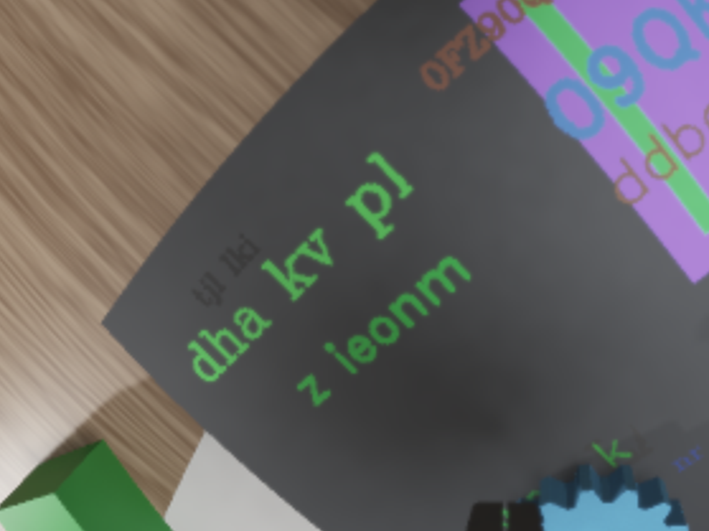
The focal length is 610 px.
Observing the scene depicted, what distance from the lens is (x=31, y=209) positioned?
0.165 metres

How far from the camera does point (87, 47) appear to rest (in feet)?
0.471

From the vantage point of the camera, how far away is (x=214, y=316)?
0.482ft

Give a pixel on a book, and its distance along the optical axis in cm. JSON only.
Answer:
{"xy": [578, 293], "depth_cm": 12.1}

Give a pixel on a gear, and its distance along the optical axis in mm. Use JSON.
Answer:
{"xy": [616, 527], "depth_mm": 127}

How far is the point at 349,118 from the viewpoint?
0.122m

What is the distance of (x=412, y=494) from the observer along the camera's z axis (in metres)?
0.150

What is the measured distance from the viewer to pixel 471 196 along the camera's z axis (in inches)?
4.75

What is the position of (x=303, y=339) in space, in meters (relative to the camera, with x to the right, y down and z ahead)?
(-0.012, 0.017, 0.142)

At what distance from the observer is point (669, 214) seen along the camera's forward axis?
11.0 centimetres

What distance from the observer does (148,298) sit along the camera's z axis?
0.151 metres
